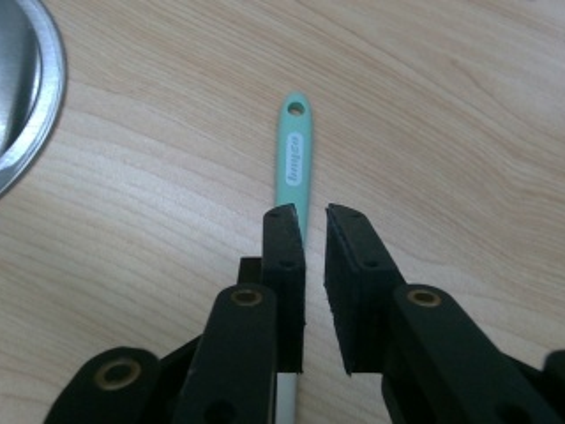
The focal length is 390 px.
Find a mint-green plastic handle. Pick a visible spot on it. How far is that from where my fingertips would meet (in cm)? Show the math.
Where the fingertips would meet: pixel (308, 234), depth ≈ 11.2 cm
Mint-green plastic handle: pixel (295, 113), depth ≈ 17.8 cm
Ahead = object depth - fingertip depth = 17.8 - 11.2 = 6.6 cm
Right of the fingertips ≈ -0.1 cm
Down from the fingertips ≈ -5.2 cm
Total distance = √(ahead² + right² + down²) = √(6.6² + (-0.1)² + (-5.2)²) = 8.4 cm
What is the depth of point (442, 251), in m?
0.164
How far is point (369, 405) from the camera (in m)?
0.147
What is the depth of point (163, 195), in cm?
16.4
